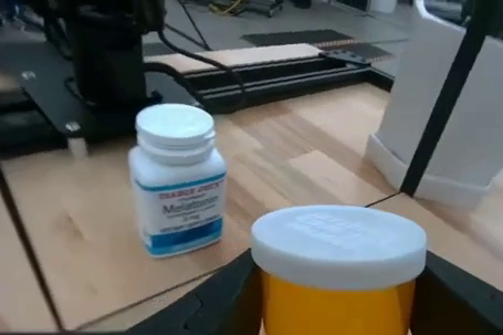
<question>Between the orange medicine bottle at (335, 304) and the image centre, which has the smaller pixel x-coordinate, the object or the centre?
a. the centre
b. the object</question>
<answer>a</answer>
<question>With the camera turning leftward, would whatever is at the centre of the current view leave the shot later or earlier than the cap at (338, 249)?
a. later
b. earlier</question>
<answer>a</answer>
